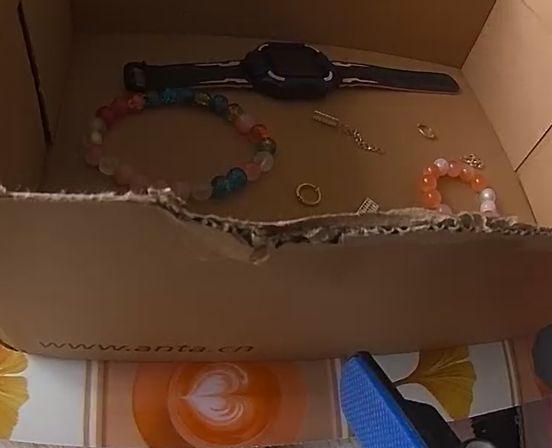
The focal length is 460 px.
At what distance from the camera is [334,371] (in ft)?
0.609

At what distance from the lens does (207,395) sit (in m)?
0.168

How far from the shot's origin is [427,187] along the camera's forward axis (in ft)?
0.820

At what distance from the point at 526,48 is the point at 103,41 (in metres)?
0.282

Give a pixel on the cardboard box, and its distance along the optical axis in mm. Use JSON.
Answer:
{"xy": [312, 299], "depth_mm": 120}

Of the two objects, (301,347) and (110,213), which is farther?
(301,347)

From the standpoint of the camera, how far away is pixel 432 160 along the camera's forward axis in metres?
0.271

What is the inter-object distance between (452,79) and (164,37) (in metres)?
0.212

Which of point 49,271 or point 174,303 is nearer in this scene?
point 49,271

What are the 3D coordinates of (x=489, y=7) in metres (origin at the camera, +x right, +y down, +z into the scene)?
(0.167, -0.156, 0.289)

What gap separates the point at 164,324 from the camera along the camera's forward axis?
5.08 inches

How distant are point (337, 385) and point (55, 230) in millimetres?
140

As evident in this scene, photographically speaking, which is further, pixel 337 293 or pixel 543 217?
pixel 543 217

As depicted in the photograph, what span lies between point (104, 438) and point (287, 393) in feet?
0.242

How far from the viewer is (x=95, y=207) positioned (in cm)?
7.4

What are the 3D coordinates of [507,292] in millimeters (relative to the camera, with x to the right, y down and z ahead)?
(79, 22, 140)

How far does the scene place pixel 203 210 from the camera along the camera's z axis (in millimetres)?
213

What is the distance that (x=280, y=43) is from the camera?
0.986 feet
